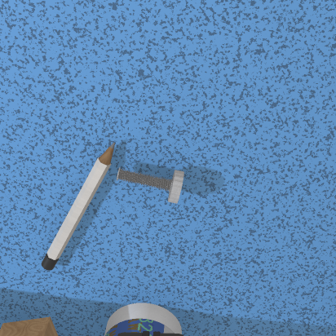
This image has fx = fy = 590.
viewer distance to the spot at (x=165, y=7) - 30.6 centimeters
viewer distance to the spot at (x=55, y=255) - 38.0 centimeters
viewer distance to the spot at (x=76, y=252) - 38.8 centimeters
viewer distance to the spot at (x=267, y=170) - 34.9 centimeters
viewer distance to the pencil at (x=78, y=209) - 36.2 centimeters
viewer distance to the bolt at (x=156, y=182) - 34.5 centimeters
